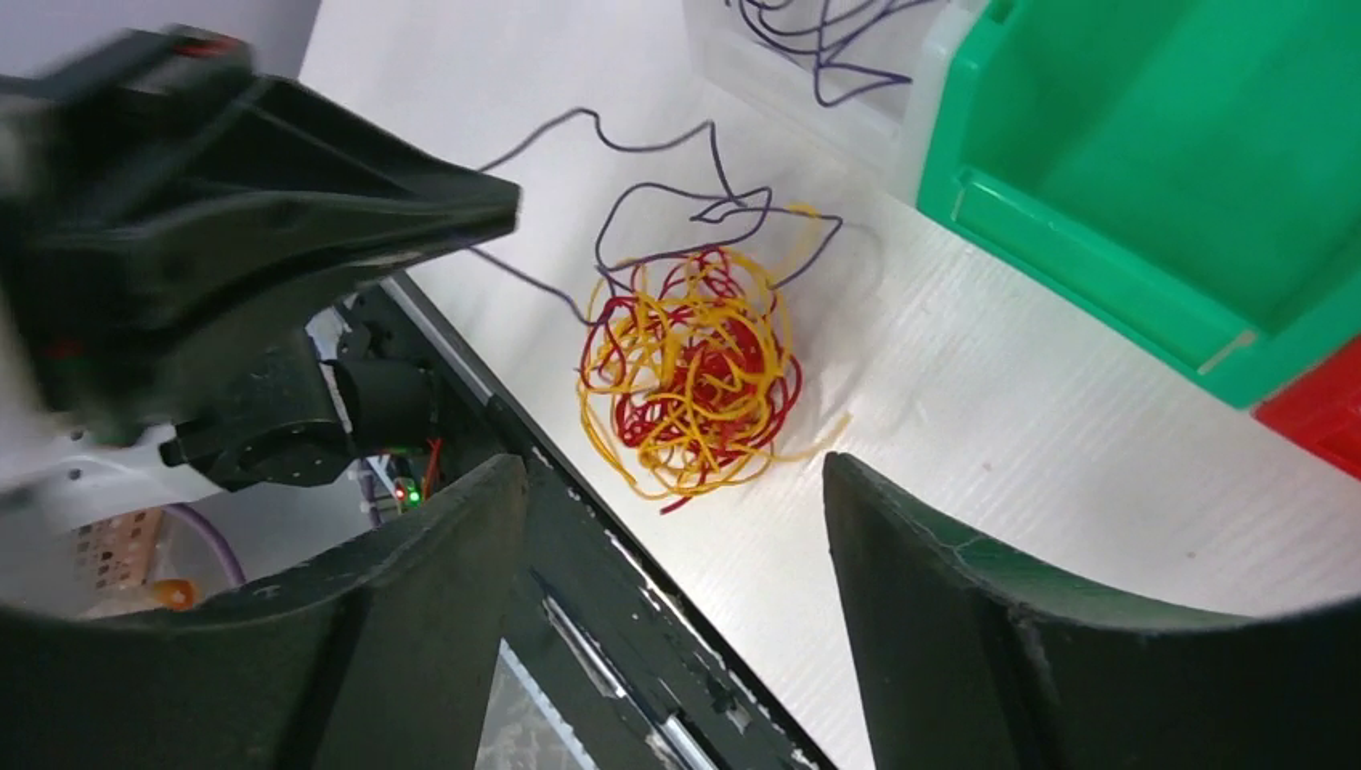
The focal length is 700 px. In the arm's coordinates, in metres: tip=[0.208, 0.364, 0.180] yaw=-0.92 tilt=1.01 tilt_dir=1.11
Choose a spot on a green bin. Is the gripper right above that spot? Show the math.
Green bin: at (1156, 161)
Where the gripper would land: (905, 419)
Gap right in the image ≈ 0.086 m
Gap up in the image ≈ 0.092 m
Image right, in the arm's axes = (cos(yaw), sin(yaw)) = (cos(-0.92), sin(-0.92)) = (0.606, -0.796)
Image up, in the arm's axes = (-sin(yaw), cos(yaw)) = (0.796, 0.606)
Move = gap right * image right + gap up * image up = 0.086 * (0.606, -0.796) + 0.092 * (0.796, 0.606) = (0.125, -0.013) m
Target = tip + move = (0.208, 0.364) + (0.125, -0.013) = (0.333, 0.351) m
Distance to move = sqrt(0.125^2 + (-0.013)^2) = 0.126 m
Lined up (within 0.02 m)? 0.126 >= 0.02, so no
